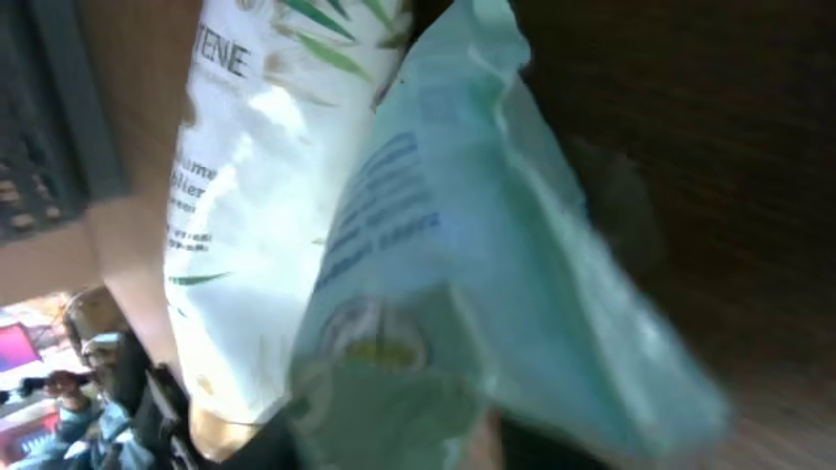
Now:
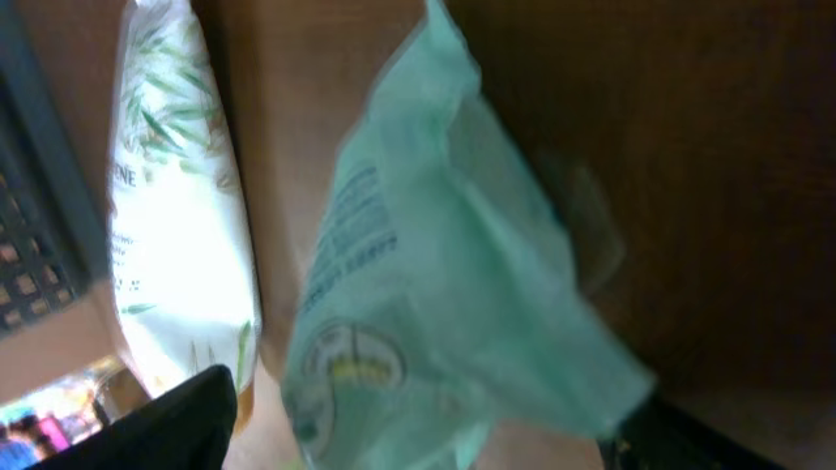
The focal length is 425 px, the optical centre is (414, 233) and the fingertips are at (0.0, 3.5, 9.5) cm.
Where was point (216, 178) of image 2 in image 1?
[378, 87]
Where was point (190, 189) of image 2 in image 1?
[335, 101]
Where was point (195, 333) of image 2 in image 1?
[267, 322]
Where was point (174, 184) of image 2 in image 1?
[313, 86]
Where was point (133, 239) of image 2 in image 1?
[217, 171]
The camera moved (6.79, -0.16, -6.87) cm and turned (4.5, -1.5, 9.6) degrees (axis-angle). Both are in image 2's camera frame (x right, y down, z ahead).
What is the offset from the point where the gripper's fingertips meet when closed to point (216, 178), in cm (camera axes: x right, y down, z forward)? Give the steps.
Same point in image 1: (378, 87)
Lens distortion: small
Corrected for the turn = (378, 87) rotated by (-4.5, 1.5, -9.6) degrees = (369, 130)
Shift in x = 369 - 216 = 153 px
Pixels from centre = 369 - 414 = -45 px
Depth = (focal length · move right - pixels from centre · move ahead) / shift = (425 · 6.79 - (-45) · (-6.87)) / 153 = (2885.75 - 309.15) / 153 = 2576.6 / 153 = 16.8 cm
Right of the camera = (x - centre x) · depth / focal length = (216 - 414) · 16.8 / 425 = -7.8 cm
Down from the camera = (y - centre y) · depth / focal length = (178 - 233) · 16.8 / 425 = -2.2 cm
Offset = (right, down, depth) - fingertips = (-7.8, -2.2, 16.8) - (0.0, 3.5, 9.5) = (-7.8, -5.7, 7.3) cm
Between the fingers? no
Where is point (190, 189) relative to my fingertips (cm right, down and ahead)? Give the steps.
Same point in image 1: (335, 101)
Lens distortion: small
Corrected for the turn = (335, 101) rotated by (-4.5, 1.5, -9.6) degrees = (330, 151)
Shift in x = 330 - 190 = 140 px
Pixels from centre = 330 - 414 = -84 px
Depth = (focal length · move right - pixels from centre · move ahead) / shift = (425 · 6.79 - (-84) · (-6.87)) / 140 = (2885.75 - 577.08) / 140 = 2308.67 / 140 = 16.5 cm
Right of the camera = (x - centre x) · depth / focal length = (190 - 414) · 16.5 / 425 = -8.7 cm
Down from the camera = (y - centre y) · depth / focal length = (189 - 233) · 16.5 / 425 = -1.7 cm
Offset = (right, down, depth) - fingertips = (-8.7, -1.7, 16.5) - (0.0, 3.5, 9.5) = (-8.7, -5.2, 7.0) cm
Between the fingers? no
